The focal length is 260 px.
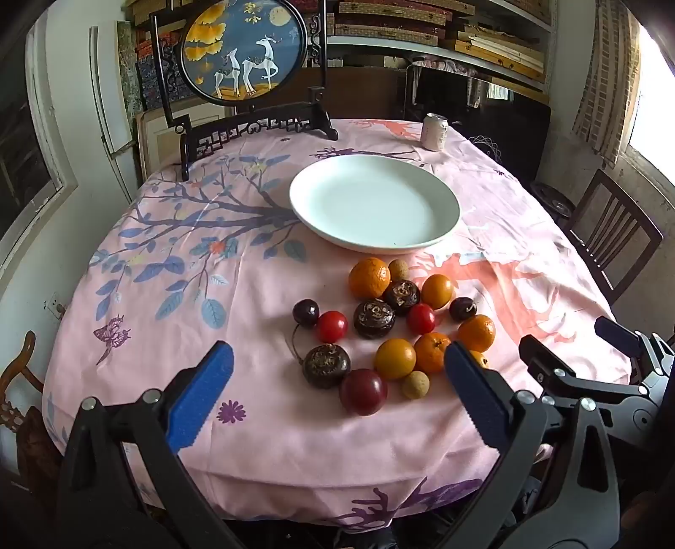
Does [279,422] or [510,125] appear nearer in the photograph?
[279,422]

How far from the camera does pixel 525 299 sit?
0.274 metres

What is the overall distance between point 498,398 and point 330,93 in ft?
4.448

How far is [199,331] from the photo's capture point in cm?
24.2

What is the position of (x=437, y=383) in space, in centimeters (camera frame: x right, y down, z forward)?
(9.2, 10.6, 21.0)

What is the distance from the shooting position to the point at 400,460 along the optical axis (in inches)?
6.22

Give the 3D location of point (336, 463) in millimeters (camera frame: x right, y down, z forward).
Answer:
(-1, 150, 159)

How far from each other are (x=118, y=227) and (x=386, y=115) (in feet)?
4.108

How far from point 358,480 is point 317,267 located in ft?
0.760

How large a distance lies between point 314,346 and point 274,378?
0.161 ft

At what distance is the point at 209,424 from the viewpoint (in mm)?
177

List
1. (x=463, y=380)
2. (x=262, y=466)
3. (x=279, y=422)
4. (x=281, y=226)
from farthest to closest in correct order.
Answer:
(x=281, y=226)
(x=279, y=422)
(x=262, y=466)
(x=463, y=380)

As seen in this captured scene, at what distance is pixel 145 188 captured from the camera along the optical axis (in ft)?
1.451

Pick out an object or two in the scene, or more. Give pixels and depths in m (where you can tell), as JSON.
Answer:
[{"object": "drink can", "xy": [436, 132], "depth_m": 0.539}, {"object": "dark red plum", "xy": [363, 392], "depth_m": 0.180}, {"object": "empty white plate", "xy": [374, 202], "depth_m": 0.394}, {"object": "framed round deer screen", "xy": [241, 51]}]

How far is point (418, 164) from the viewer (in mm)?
499

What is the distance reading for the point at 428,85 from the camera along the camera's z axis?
1014 mm

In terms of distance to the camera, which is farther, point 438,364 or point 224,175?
point 224,175

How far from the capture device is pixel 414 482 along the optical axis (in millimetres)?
144
